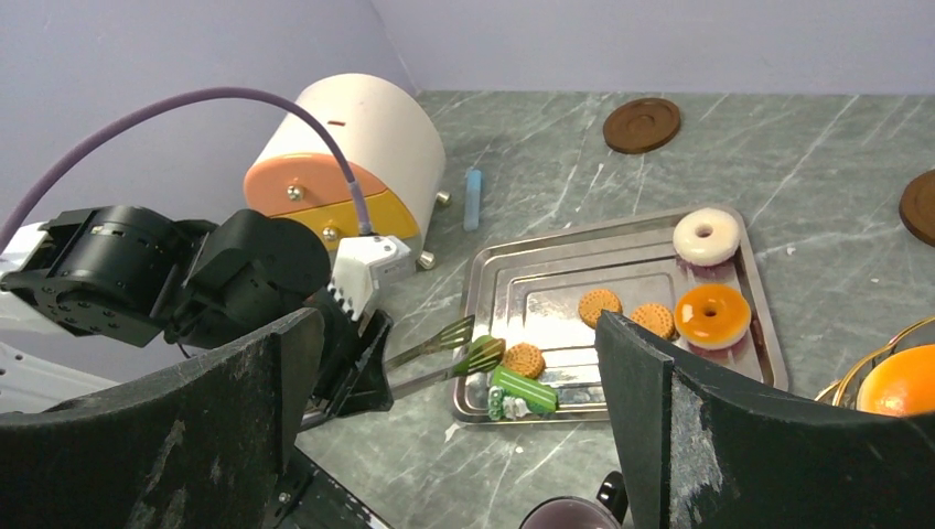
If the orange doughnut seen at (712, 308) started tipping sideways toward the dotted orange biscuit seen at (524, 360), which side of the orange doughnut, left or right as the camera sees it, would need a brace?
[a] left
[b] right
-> a
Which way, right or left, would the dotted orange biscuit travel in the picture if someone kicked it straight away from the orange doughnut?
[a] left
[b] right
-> a
